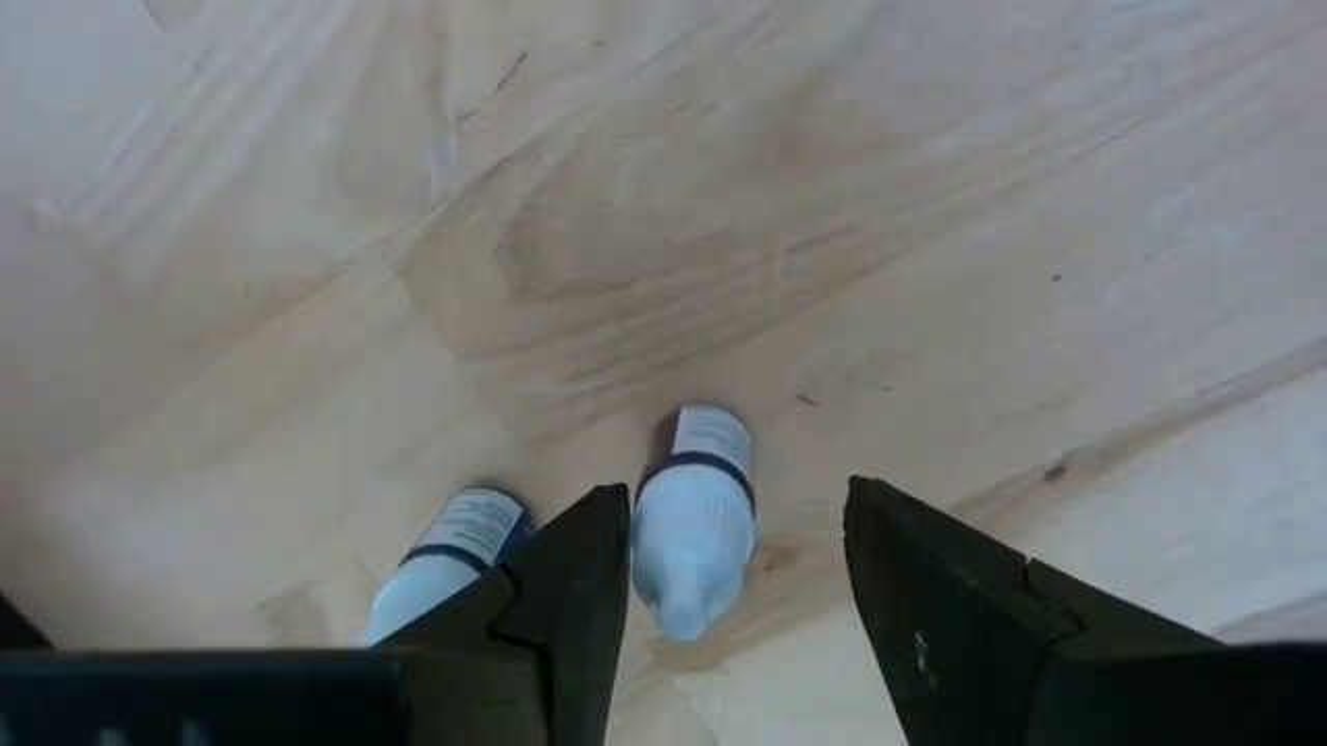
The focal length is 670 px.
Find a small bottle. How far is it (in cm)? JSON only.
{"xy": [693, 521], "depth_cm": 9.2}
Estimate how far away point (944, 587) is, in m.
0.073
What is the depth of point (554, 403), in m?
0.123
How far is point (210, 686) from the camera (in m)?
0.035
